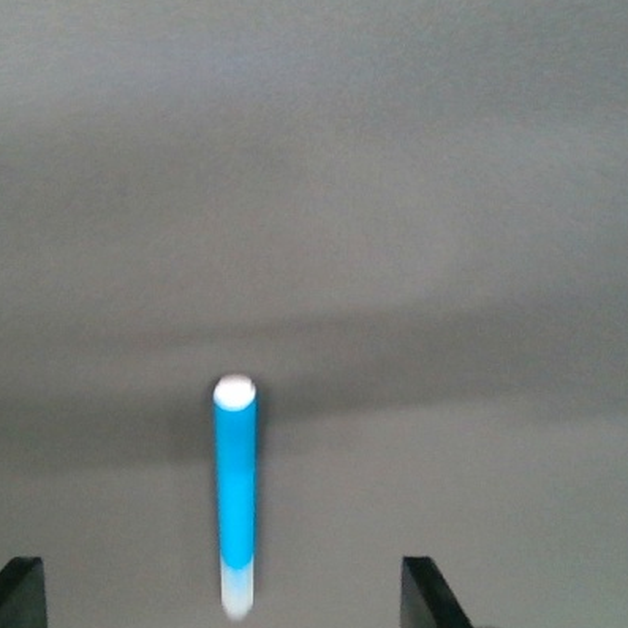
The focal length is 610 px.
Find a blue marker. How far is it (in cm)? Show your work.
Pixel: (236, 494)
Edge pixels: (217, 498), (257, 498)
Apparent size = 257 - 217 = 40 px
Actual size: about 1.6 cm
Depth = focal length * actual size / apparent size = 610 * 1.6 / 40 = 24.4 cm
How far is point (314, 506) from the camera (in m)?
0.263
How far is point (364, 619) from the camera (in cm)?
30.6
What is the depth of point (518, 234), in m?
0.194
